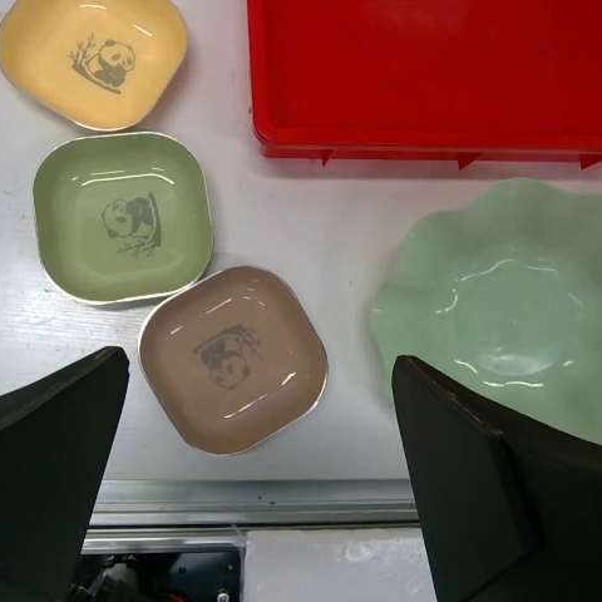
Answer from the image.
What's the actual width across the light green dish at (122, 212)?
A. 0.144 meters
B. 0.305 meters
A
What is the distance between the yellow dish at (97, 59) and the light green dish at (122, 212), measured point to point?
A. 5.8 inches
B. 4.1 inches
A
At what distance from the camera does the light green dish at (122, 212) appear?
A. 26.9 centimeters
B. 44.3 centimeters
B
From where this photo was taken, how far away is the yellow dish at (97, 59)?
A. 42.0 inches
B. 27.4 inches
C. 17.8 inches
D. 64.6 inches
C
